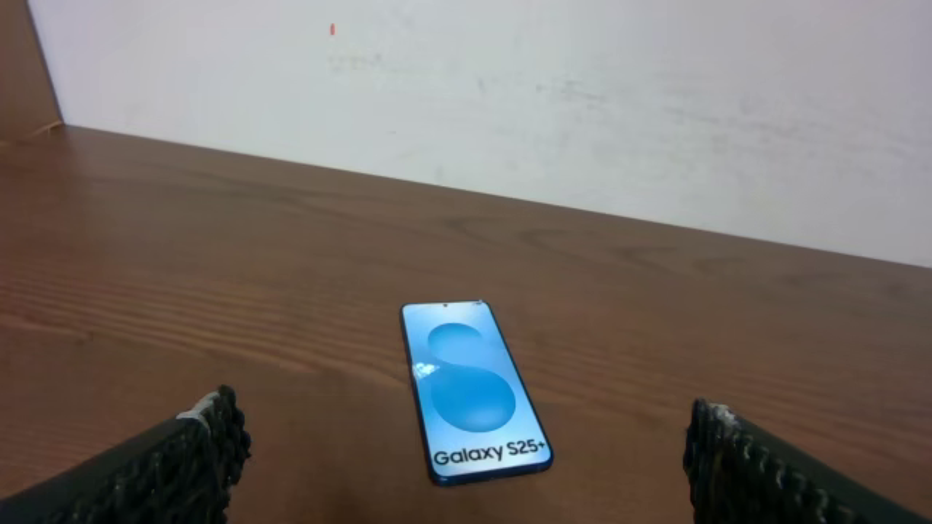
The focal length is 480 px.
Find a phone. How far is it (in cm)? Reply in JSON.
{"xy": [484, 435], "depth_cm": 28.6}
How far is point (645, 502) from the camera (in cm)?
27.3
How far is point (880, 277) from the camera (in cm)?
59.1
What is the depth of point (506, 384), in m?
0.324
